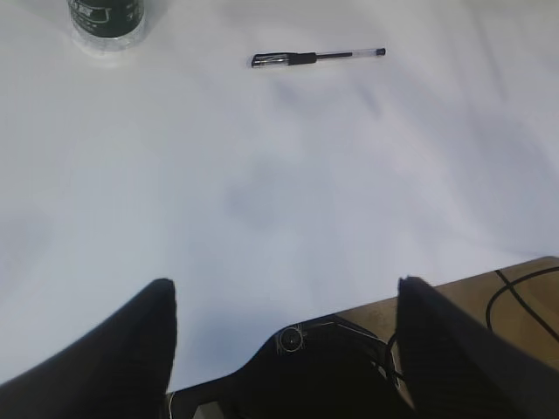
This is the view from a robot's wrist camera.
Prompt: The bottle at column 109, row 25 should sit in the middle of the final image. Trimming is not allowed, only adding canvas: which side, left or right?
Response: left

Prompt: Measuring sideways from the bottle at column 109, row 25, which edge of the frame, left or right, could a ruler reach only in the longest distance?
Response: right

